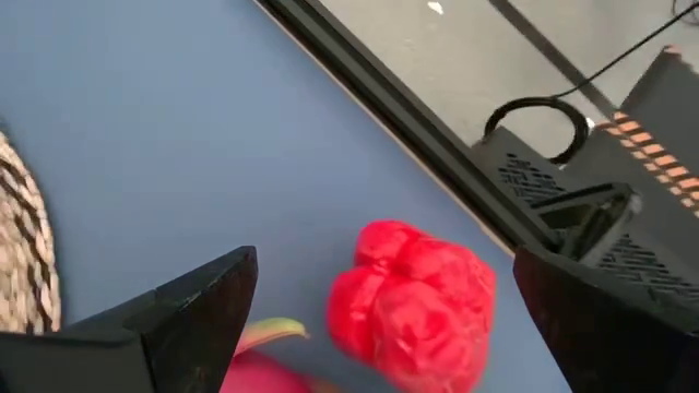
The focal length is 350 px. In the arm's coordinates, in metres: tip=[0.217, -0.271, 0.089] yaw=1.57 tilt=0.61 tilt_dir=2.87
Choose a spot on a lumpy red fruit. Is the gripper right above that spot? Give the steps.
Lumpy red fruit: pixel (415, 300)
Spot straight below the gripper: (358, 264)
Offset right in the image ~ 0.018 m
Offset up in the image ~ -0.014 m
Image right, in the arm's axes = (cos(yaw), sin(yaw)) = (cos(1.57), sin(1.57)) = (0.001, 1.000)
Image up, in the arm's axes = (-sin(yaw), cos(yaw)) = (-1.000, 0.001)
Move = offset right * image right + offset up * image up = 0.018 * (0.001, 1.000) + (-0.014) * (-1.000, 0.001) = (0.014, 0.018) m
New position = tip + move = (0.217, -0.271) + (0.014, 0.018) = (0.231, -0.253) m
Length of the move = sqrt(0.014**2 + 0.018**2) = 0.023 m
Lined up (within 0.02 m)? 0.023 >= 0.02, so no
